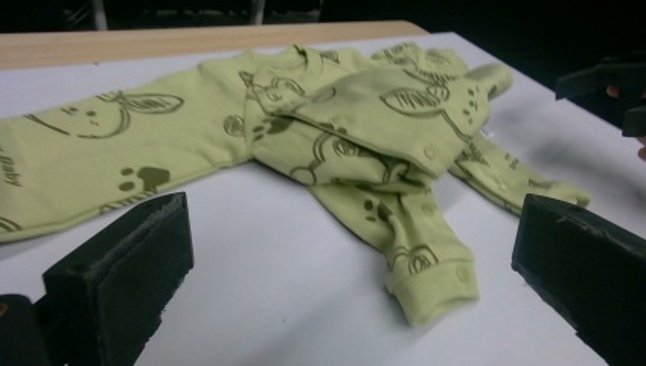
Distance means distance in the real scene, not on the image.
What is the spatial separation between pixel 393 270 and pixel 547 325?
0.359 ft

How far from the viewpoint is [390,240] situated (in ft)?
0.657

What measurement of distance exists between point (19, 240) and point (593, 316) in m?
0.212

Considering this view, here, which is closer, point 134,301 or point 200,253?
point 134,301

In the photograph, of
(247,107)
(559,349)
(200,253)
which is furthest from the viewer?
(247,107)

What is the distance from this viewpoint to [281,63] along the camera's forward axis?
34.1cm

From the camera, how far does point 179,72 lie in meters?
0.271

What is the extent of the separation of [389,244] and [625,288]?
0.140 metres

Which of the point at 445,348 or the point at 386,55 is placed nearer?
the point at 445,348

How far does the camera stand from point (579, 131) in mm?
441

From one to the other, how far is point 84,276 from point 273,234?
0.465 feet

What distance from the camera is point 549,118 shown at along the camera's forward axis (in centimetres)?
44.7

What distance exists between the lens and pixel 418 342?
17.0 centimetres

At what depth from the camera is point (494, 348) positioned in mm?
180

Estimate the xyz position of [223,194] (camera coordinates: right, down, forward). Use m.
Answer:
(-0.060, 0.007, 0.203)

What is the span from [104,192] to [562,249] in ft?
0.655

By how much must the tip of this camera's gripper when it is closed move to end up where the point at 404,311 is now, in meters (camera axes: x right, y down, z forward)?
(0.033, 0.061, 0.060)

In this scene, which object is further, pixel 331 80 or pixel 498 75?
pixel 331 80

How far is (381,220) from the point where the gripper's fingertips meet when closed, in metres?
0.102

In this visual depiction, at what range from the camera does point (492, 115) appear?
0.401 m

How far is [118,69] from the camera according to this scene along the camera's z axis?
0.261 m

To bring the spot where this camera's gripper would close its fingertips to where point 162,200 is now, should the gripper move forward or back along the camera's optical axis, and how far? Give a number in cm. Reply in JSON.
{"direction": "back", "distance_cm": 3.3}

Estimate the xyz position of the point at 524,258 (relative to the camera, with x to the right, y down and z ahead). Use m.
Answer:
(0.051, 0.019, 0.081)

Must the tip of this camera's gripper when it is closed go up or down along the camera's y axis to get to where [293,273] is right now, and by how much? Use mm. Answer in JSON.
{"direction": "down", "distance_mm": 43}

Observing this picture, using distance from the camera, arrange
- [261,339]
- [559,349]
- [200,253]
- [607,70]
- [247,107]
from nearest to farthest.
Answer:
[261,339] < [200,253] < [559,349] < [247,107] < [607,70]

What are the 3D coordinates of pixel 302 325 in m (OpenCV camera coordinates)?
(-0.009, 0.070, 0.160)

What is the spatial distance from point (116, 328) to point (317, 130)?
0.177m
